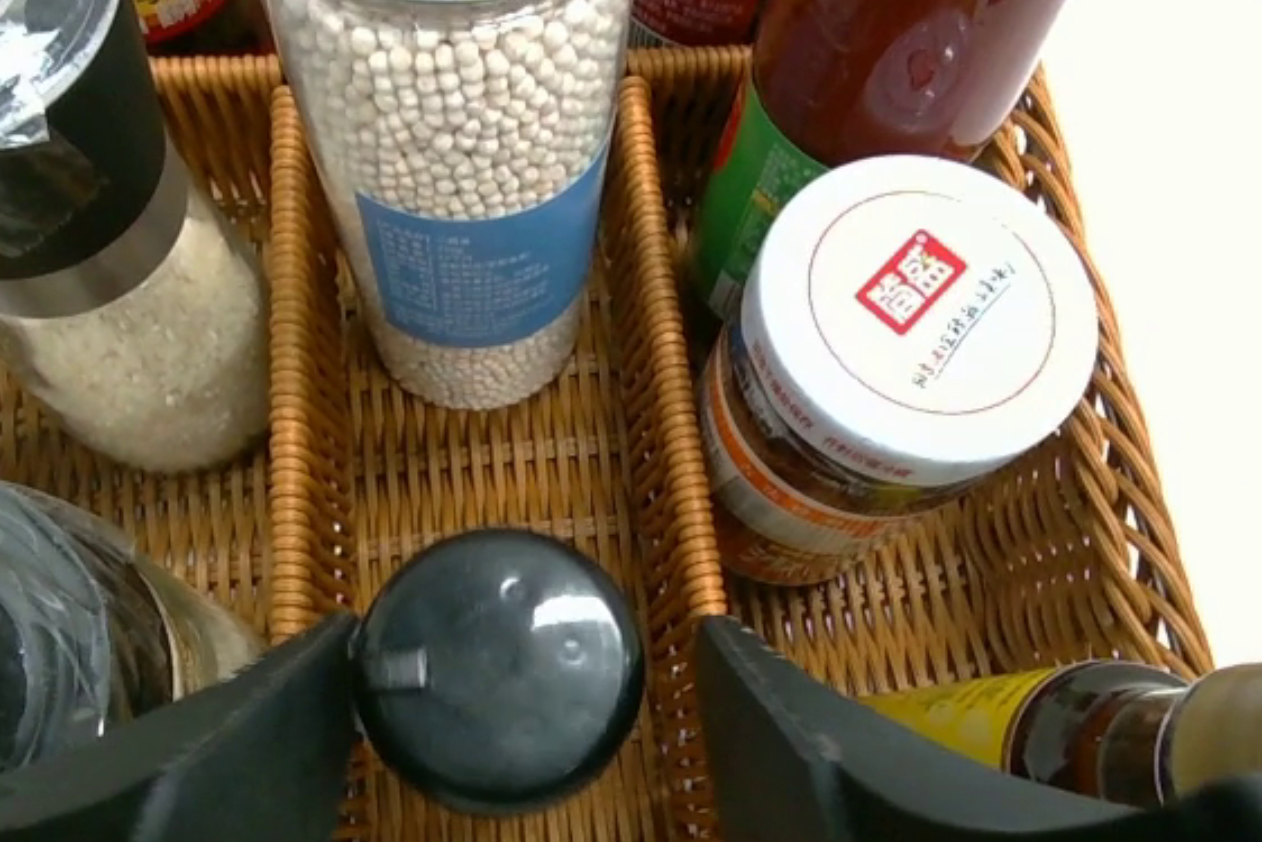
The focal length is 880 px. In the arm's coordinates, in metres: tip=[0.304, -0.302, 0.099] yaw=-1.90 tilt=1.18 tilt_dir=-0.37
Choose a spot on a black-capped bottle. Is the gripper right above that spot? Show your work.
Black-capped bottle: at (497, 667)
Spot straight below the gripper: (526, 635)
Gap right in the picture ≈ -0.005 m
Gap up in the picture ≈ -0.009 m
Picture right, in the arm's axes = (cos(yaw), sin(yaw)) = (cos(-1.90), sin(-1.90)) = (-0.323, -0.946)
Picture up, in the arm's axes = (-sin(yaw), cos(yaw)) = (0.946, -0.323)
Move = gap right × picture right + gap up × picture up = -0.005 × (-0.323, -0.946) + (-0.009) × (0.946, -0.323) = (-0.007, 0.008) m
Goal = tip + move = (0.304, -0.302) + (-0.007, 0.008) = (0.297, -0.294) m
Distance to move = √((-0.007)² + 0.008²) = 0.011 m
Lined up (within 0.02 m)? 0.011 < 0.02, so yes
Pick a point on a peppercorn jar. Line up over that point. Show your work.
Peppercorn jar: at (463, 189)
Spot straight below the gripper: (526, 635)
Gap right in the picture ≈ -0.012 m
Gap up in the picture ≈ 0.073 m
Picture right, in the arm's axes = (cos(yaw), sin(yaw)) = (cos(-1.90), sin(-1.90)) = (-0.323, -0.946)
Picture up, in the arm's axes = (-sin(yaw), cos(yaw)) = (0.946, -0.323)
Move = gap right × picture right + gap up × picture up = -0.012 × (-0.323, -0.946) + 0.073 × (0.946, -0.323) = (0.073, -0.012) m
Goal = tip + move = (0.304, -0.302) + (0.073, -0.012) = (0.377, -0.314) m
Distance to move = √(0.073² + (-0.012)²) = 0.074 m
Lined up already (within 0.02 m)? 0.074 ≥ 0.02, so no
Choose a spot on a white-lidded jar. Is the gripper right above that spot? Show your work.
White-lidded jar: at (897, 346)
Spot straight below the gripper: (526, 635)
Gap right in the picture ≈ 0.062 m
Gap up in the picture ≈ 0.048 m
Picture right, in the arm's axes = (cos(yaw), sin(yaw)) = (cos(-1.90), sin(-1.90)) = (-0.323, -0.946)
Picture up, in the arm's axes = (-sin(yaw), cos(yaw)) = (0.946, -0.323)
Move = gap right × picture right + gap up × picture up = 0.062 × (-0.323, -0.946) + 0.048 × (0.946, -0.323) = (0.025, -0.074) m
Goal = tip + move = (0.304, -0.302) + (0.025, -0.074) = (0.329, -0.376) m
Distance to move = √(0.025² + (-0.074)²) = 0.078 m
Lined up (within 0.02 m)? 0.078 ≥ 0.02, so no
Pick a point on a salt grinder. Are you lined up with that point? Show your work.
Salt grinder: at (77, 257)
Spot straight below the gripper: (526, 635)
Gap right in the picture ≈ -0.077 m
Gap up in the picture ≈ 0.060 m
Picture right, in the arm's axes = (cos(yaw), sin(yaw)) = (cos(-1.90), sin(-1.90)) = (-0.323, -0.946)
Picture up, in the arm's axes = (-sin(yaw), cos(yaw)) = (0.946, -0.323)
Move = gap right × picture right + gap up × picture up = -0.077 × (-0.323, -0.946) + 0.060 × (0.946, -0.323) = (0.082, 0.053) m
Goal = tip + move = (0.304, -0.302) + (0.082, 0.053) = (0.386, -0.249) m
Distance to move = √(0.082² + 0.053²) = 0.098 m
Lined up (within 0.02 m)? 0.098 ≥ 0.02, so no
